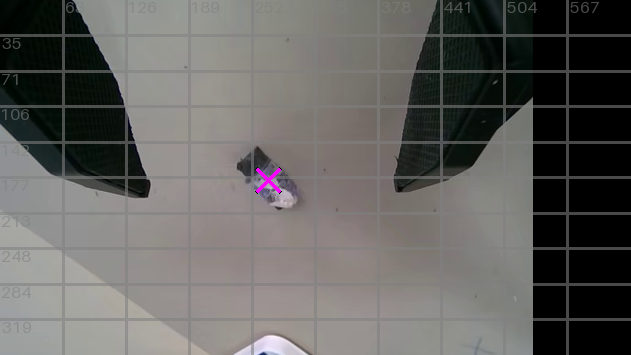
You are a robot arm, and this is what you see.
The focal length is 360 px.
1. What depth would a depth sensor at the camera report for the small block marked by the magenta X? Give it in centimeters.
22
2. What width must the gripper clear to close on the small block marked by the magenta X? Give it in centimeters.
2
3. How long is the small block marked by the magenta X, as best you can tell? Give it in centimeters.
4
